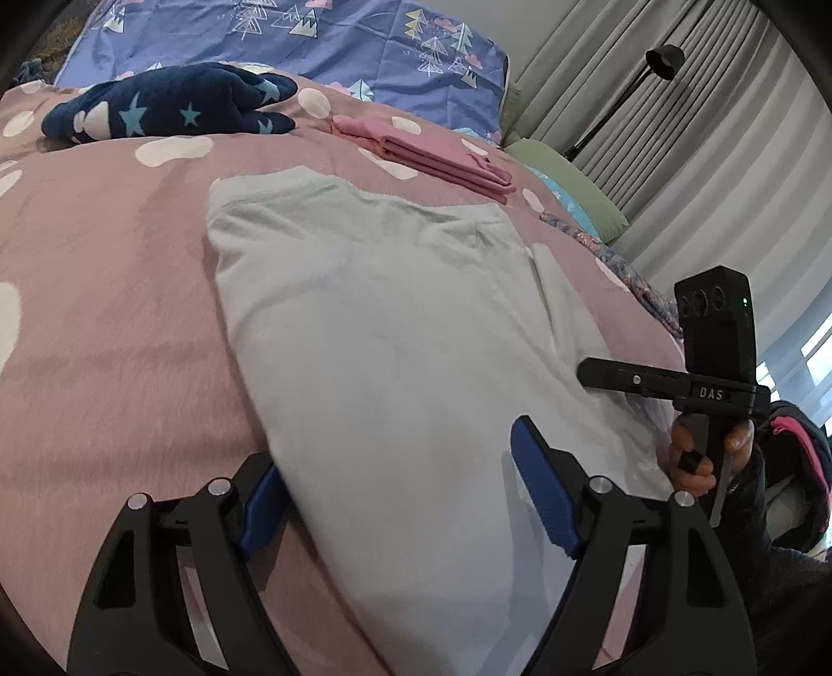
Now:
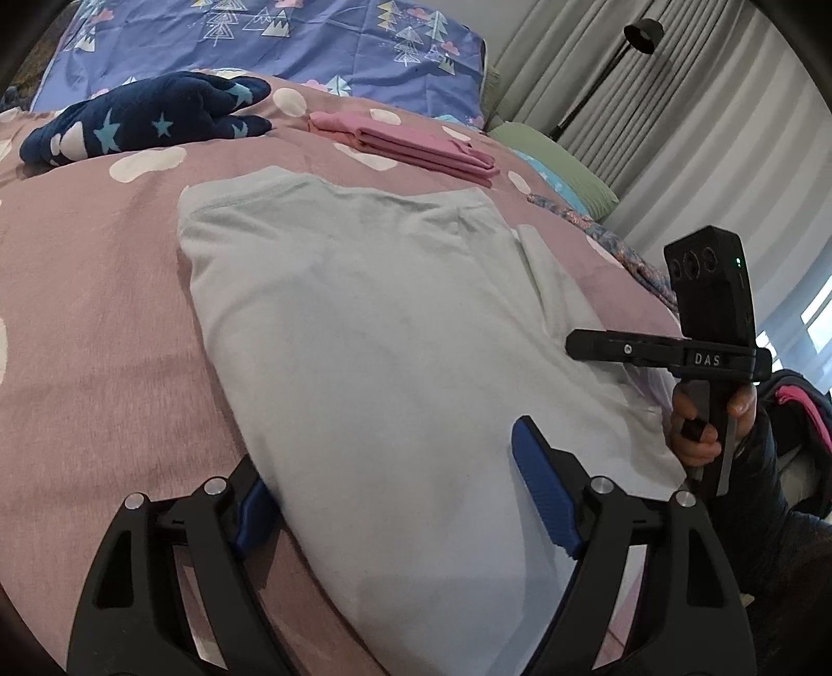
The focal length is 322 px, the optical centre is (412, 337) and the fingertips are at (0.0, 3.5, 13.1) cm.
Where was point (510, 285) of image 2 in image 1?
[521, 299]
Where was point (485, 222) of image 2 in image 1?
[501, 238]
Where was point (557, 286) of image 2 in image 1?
[567, 306]
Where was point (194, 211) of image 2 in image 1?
[225, 205]
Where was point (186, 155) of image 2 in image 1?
[213, 146]
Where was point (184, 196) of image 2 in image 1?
[214, 188]
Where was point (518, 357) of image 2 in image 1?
[524, 366]
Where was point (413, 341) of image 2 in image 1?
[428, 345]
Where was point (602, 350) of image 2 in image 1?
[612, 380]
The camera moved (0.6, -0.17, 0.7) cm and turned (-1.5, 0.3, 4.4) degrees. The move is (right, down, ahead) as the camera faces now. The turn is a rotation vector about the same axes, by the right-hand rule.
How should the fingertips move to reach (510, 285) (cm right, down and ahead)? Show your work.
Match in image 1: (521, 299)
Lens distortion: small
Without the rotation = (521, 299) rotated by (1.5, -0.3, -4.4) degrees = (516, 282)
Parallax in x = 516 - 510 = 6 px, too small to triangulate
Depth: about 19.2 cm
Right of the camera: about 6.1 cm
Down from the camera: about -3.2 cm
Offset = (right, down, depth) - fingertips = (6.1, -3.2, 19.2) - (0.0, 3.5, 13.1) = (6.1, -6.7, 6.1) cm
Between the fingers? no
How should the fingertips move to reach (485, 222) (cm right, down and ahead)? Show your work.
Match in image 1: (501, 238)
Lens distortion: small
Without the rotation = (501, 238) rotated by (1.5, -0.3, -4.4) degrees = (492, 222)
Parallax in x = 492 - 485 = 7 px, too small to triangulate
Depth: about 22.0 cm
Right of the camera: about 5.3 cm
Down from the camera: about -8.4 cm
Offset = (right, down, depth) - fingertips = (5.3, -8.4, 22.0) - (0.0, 3.5, 13.1) = (5.3, -11.9, 8.9) cm
Between the fingers? no
